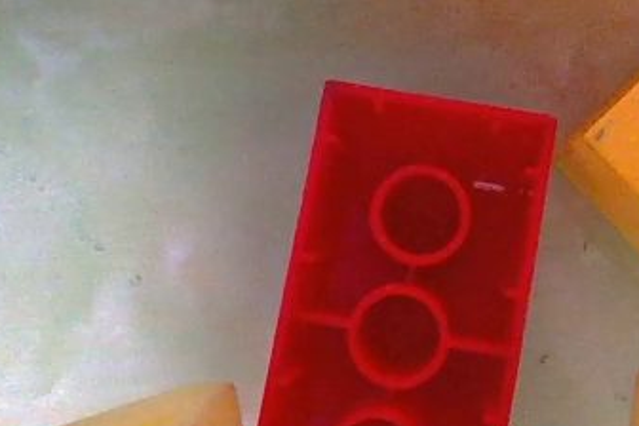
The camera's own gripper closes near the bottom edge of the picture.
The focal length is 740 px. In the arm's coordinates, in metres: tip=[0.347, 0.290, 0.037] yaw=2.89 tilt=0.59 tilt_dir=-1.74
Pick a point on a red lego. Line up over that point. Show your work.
Red lego: at (392, 371)
Going straight down, the gripper lands at: (437, 403)
Gap right in the picture ≈ -0.006 m
Gap up in the picture ≈ 0.005 m
Picture right, in the arm's axes = (cos(yaw), sin(yaw)) = (cos(2.89), sin(2.89)) = (-0.969, 0.249)
Picture up, in the arm's axes = (-sin(yaw), cos(yaw)) = (-0.249, -0.969)
Move = gap right × picture right + gap up × picture up = -0.006 × (-0.969, 0.249) + 0.005 × (-0.249, -0.969) = (0.005, -0.006) m
New position = tip + move = (0.347, 0.290) + (0.005, -0.006) = (0.352, 0.284) m
Distance to move = √(0.005² + (-0.006)²) = 0.008 m
Already lined up (within 0.02 m)? 0.008 < 0.02, so yes
